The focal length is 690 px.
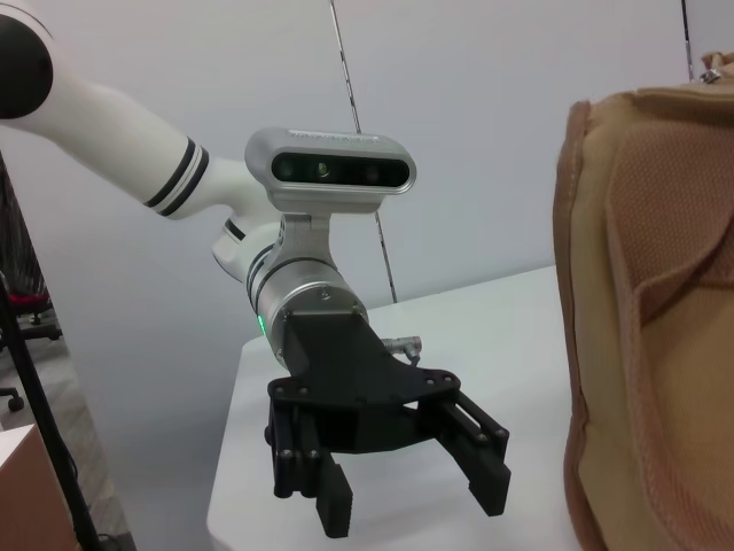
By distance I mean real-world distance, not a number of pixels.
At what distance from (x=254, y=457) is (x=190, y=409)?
35.7 cm

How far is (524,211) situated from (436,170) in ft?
0.40

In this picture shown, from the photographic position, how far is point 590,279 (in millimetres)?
327

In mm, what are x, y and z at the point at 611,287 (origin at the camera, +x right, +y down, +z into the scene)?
(108, 5, 318)

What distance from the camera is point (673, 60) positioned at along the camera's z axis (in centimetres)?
81.2

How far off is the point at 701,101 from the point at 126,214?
63.7cm

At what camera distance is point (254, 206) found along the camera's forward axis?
541 millimetres

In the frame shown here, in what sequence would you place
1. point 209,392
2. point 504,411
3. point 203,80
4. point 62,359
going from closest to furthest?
point 504,411 < point 203,80 < point 209,392 < point 62,359

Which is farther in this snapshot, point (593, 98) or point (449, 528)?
point (593, 98)

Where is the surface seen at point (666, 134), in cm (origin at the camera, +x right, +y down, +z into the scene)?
(13.1, -6.4, 31.3)

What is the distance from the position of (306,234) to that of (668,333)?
0.23m

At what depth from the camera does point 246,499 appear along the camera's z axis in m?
0.46

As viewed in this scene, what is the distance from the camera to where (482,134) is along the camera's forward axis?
2.655 feet

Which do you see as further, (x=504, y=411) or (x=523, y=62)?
(x=523, y=62)

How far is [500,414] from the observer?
0.51 metres

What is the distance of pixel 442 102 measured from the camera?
2.609ft

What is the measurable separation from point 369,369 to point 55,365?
3.37 m

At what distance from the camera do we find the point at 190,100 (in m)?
0.76

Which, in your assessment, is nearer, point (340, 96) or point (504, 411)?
point (504, 411)

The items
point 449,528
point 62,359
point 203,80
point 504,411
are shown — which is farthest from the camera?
point 62,359

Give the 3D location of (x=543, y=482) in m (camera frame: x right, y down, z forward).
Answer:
(0.099, 0.122, 0.413)

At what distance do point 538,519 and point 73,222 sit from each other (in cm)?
61.6

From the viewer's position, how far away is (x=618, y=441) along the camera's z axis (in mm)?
310
